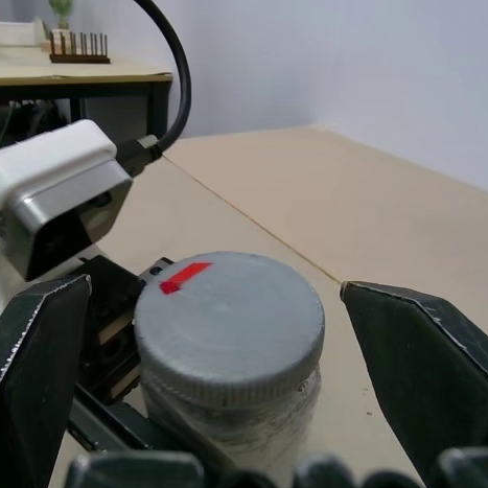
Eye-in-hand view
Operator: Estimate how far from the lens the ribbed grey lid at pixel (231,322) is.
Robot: 10.4 cm
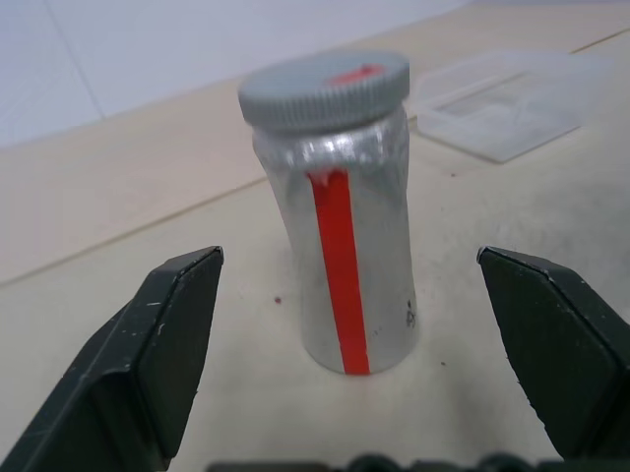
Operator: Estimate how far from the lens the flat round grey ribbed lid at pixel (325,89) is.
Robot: 9.6 cm
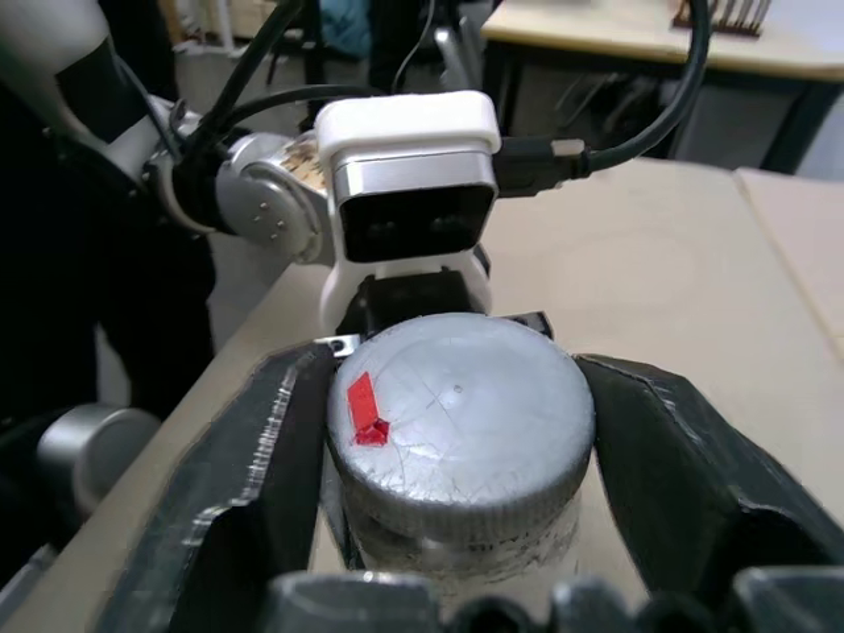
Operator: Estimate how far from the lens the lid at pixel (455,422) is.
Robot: 8.6 cm
